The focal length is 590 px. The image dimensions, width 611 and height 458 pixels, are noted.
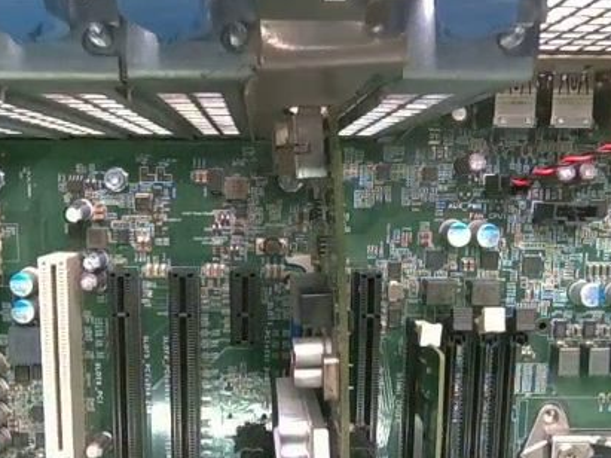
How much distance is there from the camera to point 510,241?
0.670ft

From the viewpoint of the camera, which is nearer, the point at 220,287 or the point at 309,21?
the point at 309,21

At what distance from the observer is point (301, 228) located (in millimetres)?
200

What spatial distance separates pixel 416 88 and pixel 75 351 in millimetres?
147

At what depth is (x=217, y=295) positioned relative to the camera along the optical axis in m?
0.199

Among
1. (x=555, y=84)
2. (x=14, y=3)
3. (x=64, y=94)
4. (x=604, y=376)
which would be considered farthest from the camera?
(x=604, y=376)

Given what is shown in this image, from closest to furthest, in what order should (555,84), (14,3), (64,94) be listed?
(14,3) → (64,94) → (555,84)

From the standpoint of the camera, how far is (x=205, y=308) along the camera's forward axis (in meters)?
0.199

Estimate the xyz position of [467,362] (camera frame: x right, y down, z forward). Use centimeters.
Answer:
(5.6, 4.6, 20.3)

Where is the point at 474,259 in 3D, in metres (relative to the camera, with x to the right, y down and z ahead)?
(0.058, 0.011, 0.204)

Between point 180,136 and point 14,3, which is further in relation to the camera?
point 180,136

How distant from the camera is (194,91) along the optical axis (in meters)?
0.100

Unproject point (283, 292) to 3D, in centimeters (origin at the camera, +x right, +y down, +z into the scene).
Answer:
(-0.8, 2.2, 20.0)

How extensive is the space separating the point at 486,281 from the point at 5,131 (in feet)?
0.525

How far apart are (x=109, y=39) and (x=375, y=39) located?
0.039 m

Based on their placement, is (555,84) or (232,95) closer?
(232,95)

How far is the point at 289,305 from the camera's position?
0.200 meters

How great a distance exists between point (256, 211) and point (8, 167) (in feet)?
0.279

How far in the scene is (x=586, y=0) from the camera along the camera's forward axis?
0.120 meters

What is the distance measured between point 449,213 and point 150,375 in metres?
0.117

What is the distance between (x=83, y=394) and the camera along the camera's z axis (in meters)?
0.196

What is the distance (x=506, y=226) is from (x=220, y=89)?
0.444 ft

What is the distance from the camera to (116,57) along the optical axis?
0.283 feet
